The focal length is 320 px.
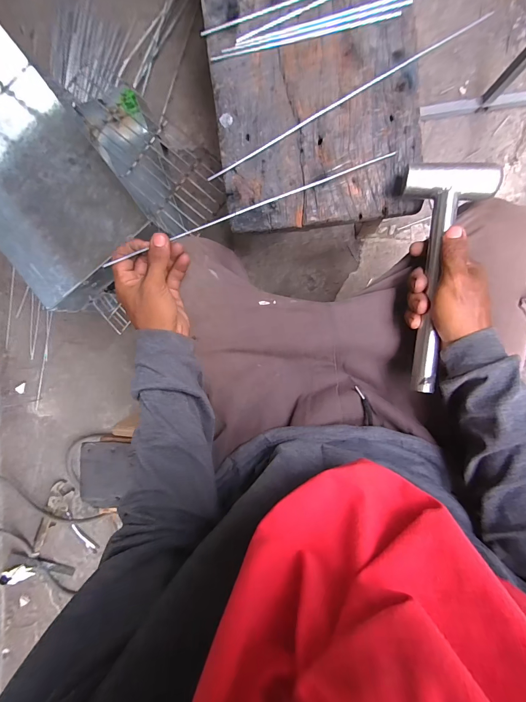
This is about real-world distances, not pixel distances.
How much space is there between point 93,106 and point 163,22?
0.319m

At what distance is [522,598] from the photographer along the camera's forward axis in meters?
0.194

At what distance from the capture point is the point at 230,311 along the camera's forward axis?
0.418 metres

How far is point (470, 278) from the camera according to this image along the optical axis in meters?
0.318

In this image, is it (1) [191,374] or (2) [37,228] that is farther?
(2) [37,228]

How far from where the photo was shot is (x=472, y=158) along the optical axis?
0.744 m

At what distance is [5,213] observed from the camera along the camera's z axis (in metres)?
0.548

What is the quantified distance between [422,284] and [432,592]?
11.18 inches

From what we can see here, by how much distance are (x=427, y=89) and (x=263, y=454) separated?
88.2 cm

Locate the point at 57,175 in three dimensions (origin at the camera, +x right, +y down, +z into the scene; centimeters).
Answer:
(-34.9, -29.7, 53.9)

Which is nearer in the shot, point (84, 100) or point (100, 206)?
point (100, 206)

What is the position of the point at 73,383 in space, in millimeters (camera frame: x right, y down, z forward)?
(-513, 87, 857)

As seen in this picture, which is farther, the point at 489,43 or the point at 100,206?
the point at 489,43

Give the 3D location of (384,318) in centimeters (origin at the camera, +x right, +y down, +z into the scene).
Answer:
(15.6, -4.2, 40.6)

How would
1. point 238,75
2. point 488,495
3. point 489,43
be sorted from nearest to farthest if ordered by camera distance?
point 488,495 → point 238,75 → point 489,43

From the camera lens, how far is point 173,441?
0.342 metres

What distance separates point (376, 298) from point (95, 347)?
2.376 ft

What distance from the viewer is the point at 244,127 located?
15.56 inches

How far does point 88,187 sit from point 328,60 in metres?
0.412

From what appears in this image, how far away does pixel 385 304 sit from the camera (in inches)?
16.05

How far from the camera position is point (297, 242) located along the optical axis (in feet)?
2.572

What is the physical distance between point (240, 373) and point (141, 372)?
12.1 centimetres

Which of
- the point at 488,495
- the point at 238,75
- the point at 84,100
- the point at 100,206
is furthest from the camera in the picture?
the point at 84,100
